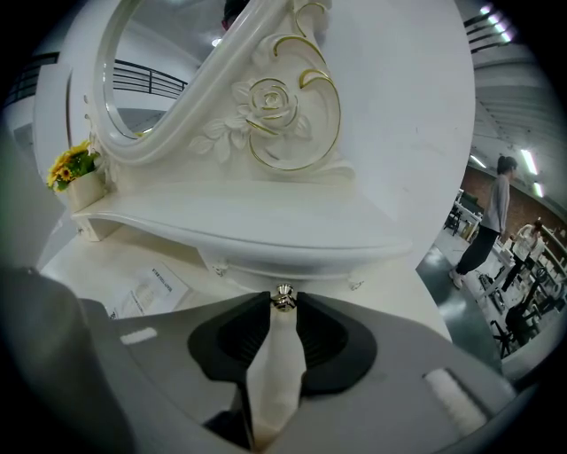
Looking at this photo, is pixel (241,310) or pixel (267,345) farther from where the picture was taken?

pixel (267,345)

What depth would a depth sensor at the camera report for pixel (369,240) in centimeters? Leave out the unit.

7.6

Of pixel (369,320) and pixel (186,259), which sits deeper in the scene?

pixel (186,259)

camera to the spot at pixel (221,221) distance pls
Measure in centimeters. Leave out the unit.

8.8

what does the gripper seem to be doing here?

grabbing a knob to open the drawer

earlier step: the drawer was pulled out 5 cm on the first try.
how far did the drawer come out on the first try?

5 cm

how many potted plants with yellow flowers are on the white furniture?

there's just one.

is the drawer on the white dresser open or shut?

it looks shut

